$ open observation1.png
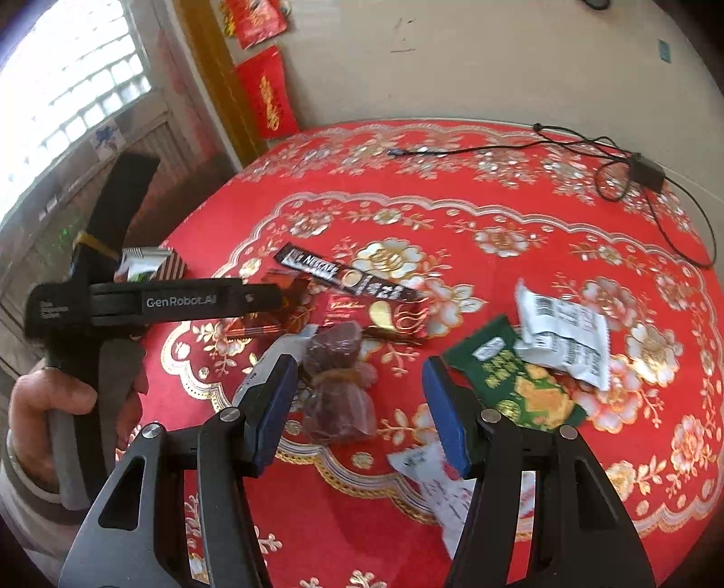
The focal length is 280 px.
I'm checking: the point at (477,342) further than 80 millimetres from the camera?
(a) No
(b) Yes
b
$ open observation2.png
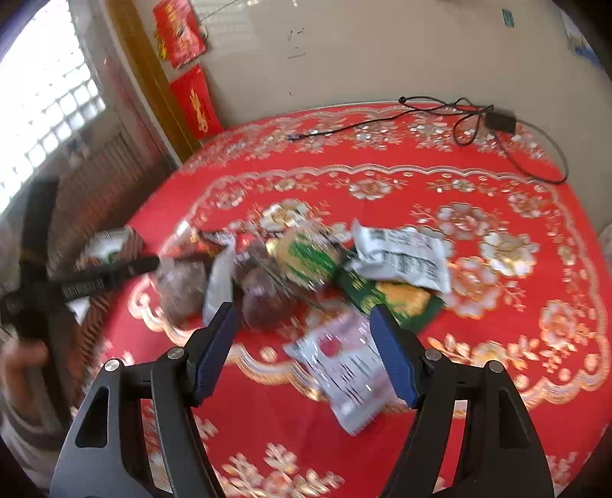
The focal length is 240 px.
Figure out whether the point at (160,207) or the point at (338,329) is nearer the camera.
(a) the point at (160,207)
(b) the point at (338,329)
b
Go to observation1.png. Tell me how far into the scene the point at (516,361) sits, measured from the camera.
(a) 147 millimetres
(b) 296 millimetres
a
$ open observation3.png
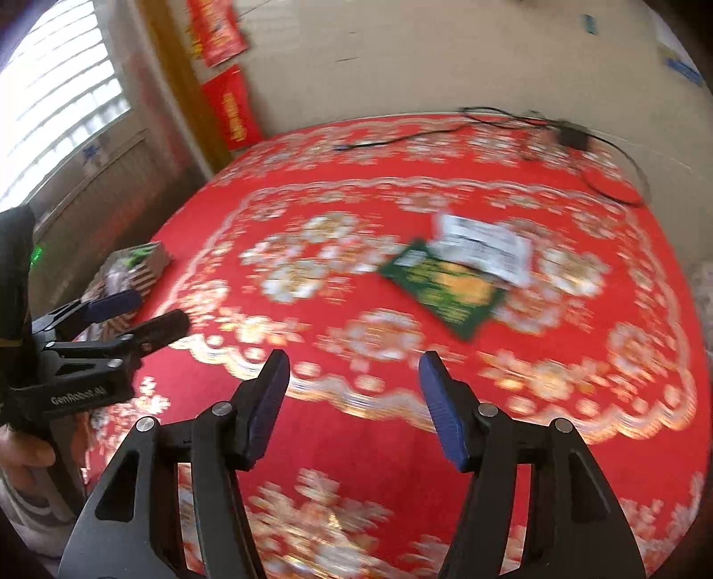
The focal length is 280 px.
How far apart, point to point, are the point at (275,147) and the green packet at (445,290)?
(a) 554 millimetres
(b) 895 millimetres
a
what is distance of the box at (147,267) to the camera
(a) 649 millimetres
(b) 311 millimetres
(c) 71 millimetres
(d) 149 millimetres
b
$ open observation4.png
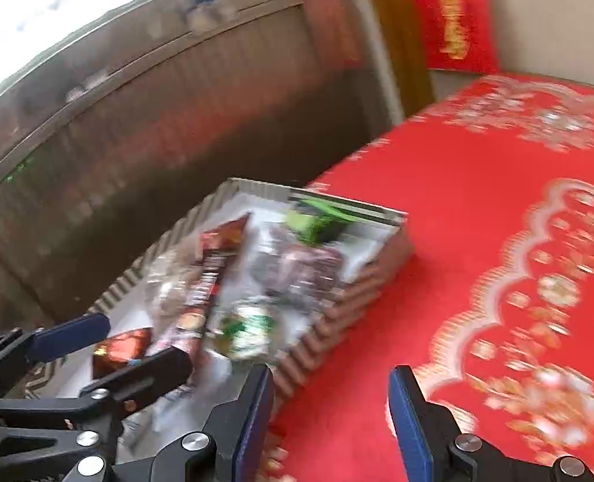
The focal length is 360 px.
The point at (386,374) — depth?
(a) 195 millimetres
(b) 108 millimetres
a
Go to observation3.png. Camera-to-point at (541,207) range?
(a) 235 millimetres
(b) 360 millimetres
a
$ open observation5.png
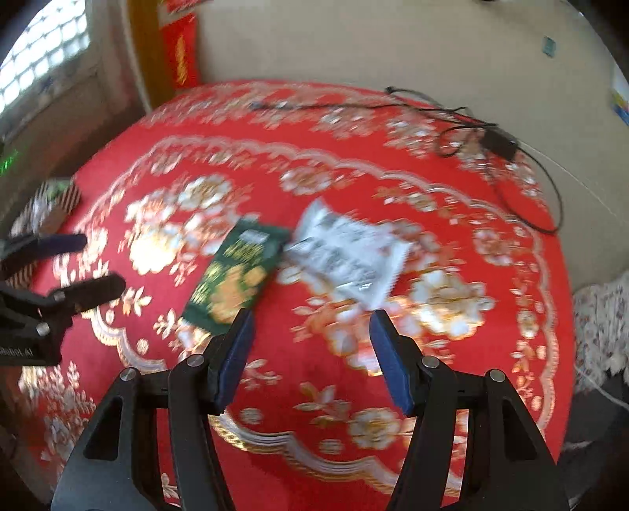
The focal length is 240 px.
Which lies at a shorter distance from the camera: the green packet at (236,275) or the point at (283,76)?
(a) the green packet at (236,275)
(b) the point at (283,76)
a
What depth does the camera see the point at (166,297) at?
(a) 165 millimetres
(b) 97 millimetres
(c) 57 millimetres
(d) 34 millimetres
a
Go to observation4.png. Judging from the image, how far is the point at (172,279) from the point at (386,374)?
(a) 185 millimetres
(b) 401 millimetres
a
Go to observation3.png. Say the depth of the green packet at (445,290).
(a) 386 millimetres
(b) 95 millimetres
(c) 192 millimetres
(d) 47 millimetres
c
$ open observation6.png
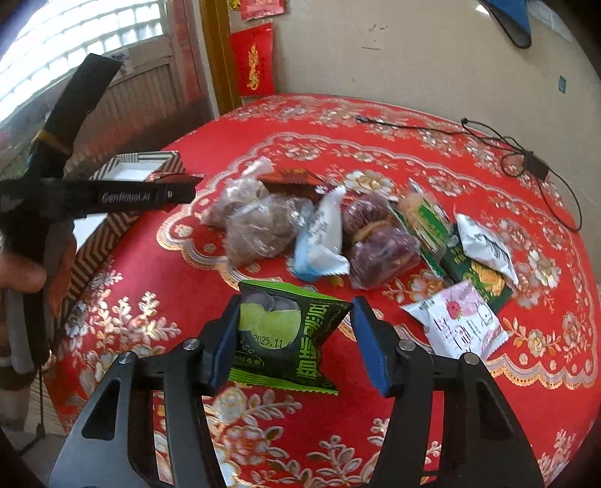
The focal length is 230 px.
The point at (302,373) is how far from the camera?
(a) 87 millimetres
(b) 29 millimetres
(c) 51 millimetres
a
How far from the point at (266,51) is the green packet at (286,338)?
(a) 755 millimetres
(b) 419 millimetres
a
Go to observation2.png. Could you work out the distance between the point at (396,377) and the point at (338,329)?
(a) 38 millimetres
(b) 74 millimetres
b
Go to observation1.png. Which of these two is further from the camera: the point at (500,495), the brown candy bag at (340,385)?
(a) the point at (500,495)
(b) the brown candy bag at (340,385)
b
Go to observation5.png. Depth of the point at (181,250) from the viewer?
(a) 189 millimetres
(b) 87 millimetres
a
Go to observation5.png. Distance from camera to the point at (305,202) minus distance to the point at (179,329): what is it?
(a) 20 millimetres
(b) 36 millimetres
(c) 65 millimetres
c
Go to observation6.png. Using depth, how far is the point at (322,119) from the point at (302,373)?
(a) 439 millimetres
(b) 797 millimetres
a
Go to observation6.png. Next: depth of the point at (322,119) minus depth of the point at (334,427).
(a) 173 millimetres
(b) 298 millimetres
b
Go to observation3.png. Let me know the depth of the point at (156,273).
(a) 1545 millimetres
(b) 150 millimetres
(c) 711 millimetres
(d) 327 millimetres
d
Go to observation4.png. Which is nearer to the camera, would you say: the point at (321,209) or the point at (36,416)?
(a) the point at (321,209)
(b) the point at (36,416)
b
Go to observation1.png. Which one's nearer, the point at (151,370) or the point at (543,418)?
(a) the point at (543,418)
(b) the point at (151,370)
a
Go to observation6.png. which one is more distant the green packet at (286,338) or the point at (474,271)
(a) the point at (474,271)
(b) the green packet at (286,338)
a
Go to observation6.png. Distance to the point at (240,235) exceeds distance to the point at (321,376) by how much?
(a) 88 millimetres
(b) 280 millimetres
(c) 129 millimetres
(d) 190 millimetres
a
